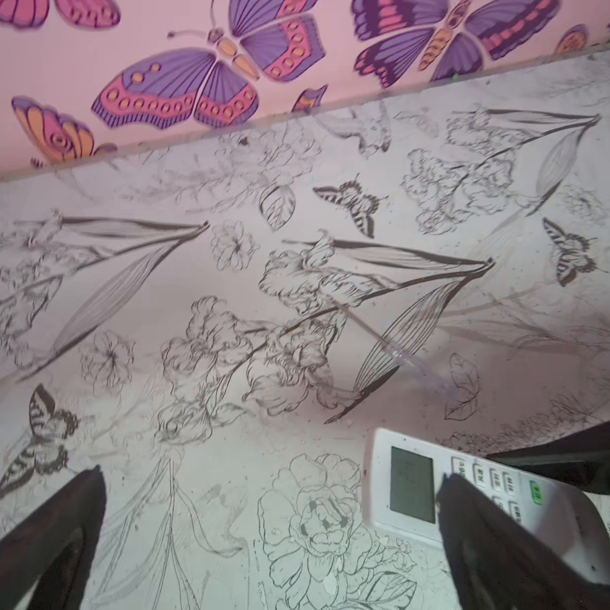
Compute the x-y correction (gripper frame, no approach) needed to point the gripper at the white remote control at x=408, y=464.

right by 3.5 inches, down by 3.7 inches

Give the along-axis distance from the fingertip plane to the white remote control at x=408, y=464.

about 3.3 inches

